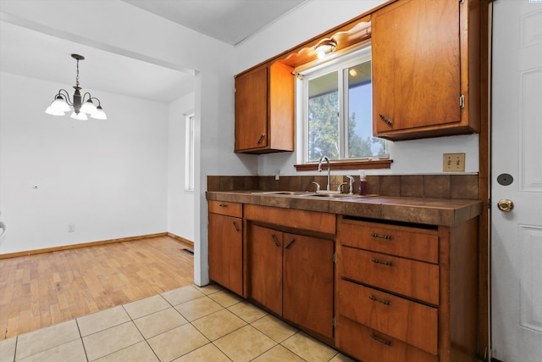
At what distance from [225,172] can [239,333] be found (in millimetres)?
1510

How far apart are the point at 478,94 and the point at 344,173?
983 mm

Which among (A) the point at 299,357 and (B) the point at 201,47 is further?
(B) the point at 201,47

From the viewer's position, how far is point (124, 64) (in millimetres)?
3256

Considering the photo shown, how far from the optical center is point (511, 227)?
4.76 ft

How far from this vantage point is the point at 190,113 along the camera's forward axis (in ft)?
14.4

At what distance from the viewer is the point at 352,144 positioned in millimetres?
2254

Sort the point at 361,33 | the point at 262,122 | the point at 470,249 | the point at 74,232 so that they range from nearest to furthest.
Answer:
the point at 470,249, the point at 361,33, the point at 262,122, the point at 74,232

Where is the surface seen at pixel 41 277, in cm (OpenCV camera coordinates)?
(-247, 104, 290)

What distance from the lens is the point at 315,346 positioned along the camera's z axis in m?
1.66

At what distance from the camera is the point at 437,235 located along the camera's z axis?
45.2 inches

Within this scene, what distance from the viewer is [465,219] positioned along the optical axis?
124 centimetres

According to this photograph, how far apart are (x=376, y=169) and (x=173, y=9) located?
212 centimetres

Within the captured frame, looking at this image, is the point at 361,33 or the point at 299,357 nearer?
the point at 299,357

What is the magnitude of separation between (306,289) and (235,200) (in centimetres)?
91

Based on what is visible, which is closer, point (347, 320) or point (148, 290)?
point (347, 320)

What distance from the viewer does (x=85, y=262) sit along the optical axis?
11.2ft

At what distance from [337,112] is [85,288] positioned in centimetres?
290

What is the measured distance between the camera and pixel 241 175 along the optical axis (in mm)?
2922

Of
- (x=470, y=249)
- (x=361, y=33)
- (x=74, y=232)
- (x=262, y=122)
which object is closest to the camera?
(x=470, y=249)

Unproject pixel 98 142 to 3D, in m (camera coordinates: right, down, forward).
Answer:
(-2.77, -0.63, 4.31)

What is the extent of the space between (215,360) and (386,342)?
944 millimetres

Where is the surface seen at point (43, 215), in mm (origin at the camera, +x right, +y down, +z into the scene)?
(-3278, 501, 3869)
